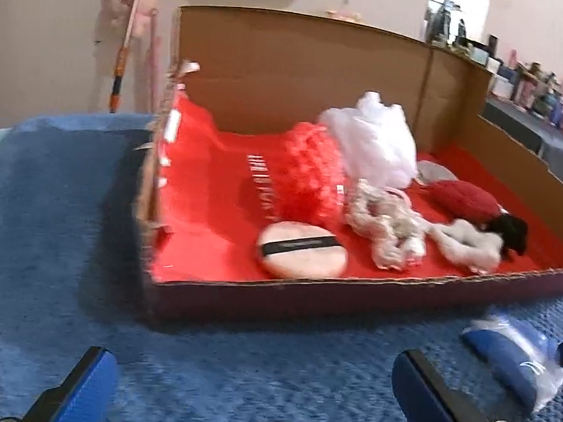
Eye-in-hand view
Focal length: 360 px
[request] Compared with 10 cm, is the red yarn ball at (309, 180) narrower? Reply YES or NO.
[reply] YES.
[request] The red yarn ball is where the cardboard box at (273, 69) needs to go. Does it have to move closer to the camera or farther from the camera?
[reply] Closer.
[request] On the screen, to get to the cardboard box at (273, 69), which vertical direction does the red yarn ball need to take?
[reply] Up.
